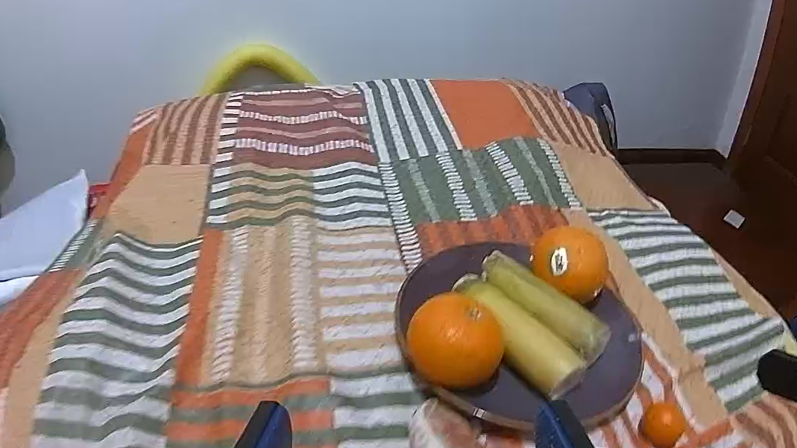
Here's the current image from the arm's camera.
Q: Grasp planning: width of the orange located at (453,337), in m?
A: 0.060 m
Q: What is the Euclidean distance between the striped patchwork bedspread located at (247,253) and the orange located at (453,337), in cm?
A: 22.2 cm
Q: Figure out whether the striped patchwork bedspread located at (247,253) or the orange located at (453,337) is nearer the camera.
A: The orange
